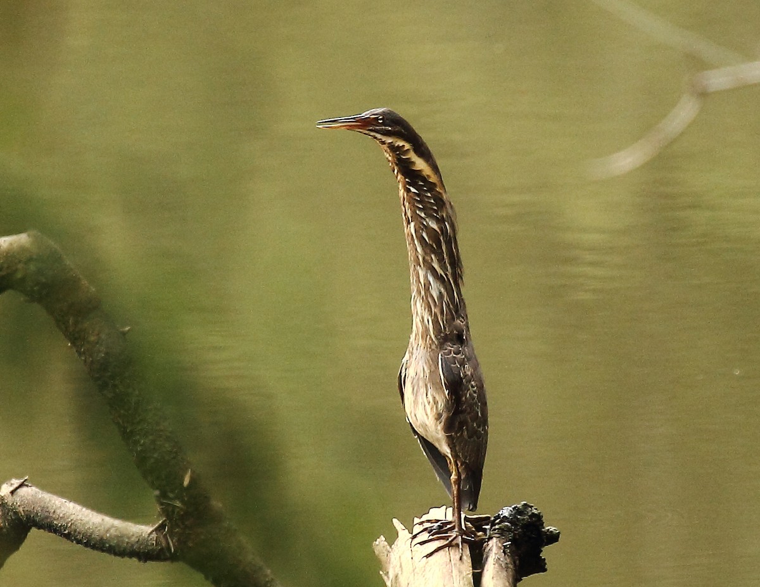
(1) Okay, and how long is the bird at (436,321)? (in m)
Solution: About 0.55 meters.
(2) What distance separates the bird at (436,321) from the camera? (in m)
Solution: Somewhere near 1.77 meters.
